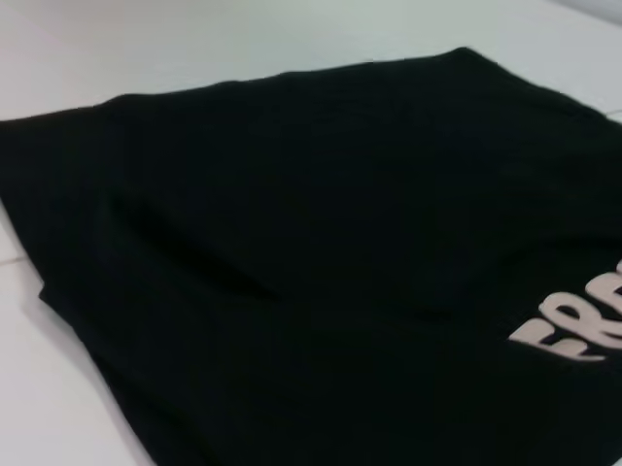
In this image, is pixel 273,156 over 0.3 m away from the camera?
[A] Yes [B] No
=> [A] Yes
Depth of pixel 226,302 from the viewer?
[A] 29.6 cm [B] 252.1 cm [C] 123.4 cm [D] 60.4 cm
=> [A] 29.6 cm
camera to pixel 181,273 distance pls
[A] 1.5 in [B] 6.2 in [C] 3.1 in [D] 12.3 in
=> [D] 12.3 in
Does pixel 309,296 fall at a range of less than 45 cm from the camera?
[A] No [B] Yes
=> [B] Yes
